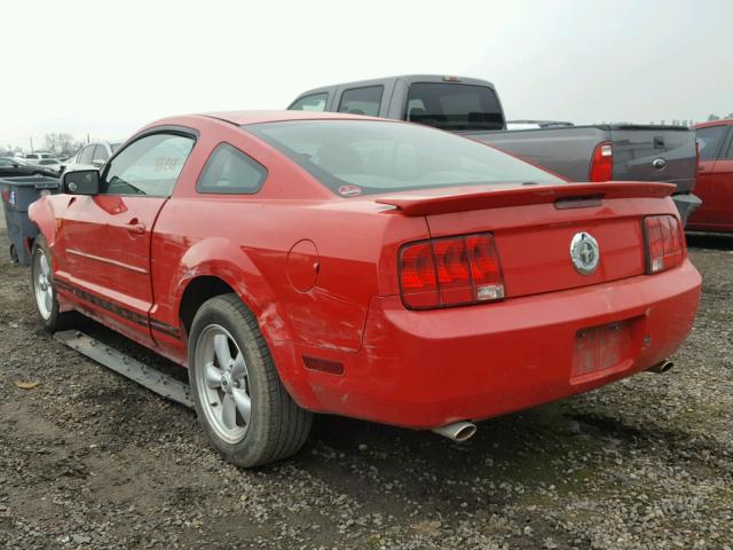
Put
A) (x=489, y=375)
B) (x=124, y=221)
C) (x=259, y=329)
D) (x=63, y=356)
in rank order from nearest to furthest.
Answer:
(x=489, y=375) < (x=259, y=329) < (x=124, y=221) < (x=63, y=356)

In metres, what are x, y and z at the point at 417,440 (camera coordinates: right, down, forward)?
(0.23, 0.75, 3.06)

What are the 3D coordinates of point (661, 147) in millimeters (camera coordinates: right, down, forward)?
(2721, -1178, 6246)

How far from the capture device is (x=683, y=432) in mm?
3047

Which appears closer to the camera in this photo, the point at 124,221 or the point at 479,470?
the point at 479,470

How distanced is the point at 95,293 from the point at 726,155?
7.53 m

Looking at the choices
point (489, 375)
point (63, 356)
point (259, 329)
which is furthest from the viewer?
point (63, 356)

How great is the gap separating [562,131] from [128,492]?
15.5 feet

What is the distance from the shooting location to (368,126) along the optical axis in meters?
3.30

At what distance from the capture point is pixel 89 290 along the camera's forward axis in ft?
13.0

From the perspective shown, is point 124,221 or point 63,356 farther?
point 63,356

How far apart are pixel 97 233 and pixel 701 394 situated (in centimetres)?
337

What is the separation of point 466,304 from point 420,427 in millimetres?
437

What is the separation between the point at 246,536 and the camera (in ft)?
7.72

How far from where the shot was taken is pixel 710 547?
2.19 metres

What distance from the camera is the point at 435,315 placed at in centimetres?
213

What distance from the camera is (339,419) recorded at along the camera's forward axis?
3297 mm

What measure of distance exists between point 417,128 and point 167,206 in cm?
132

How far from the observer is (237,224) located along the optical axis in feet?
9.00

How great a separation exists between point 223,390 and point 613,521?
163 cm

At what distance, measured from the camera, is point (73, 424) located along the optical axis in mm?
3311

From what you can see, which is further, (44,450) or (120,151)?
(120,151)

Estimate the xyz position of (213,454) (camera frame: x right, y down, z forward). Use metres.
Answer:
(-0.68, 0.79, 2.99)
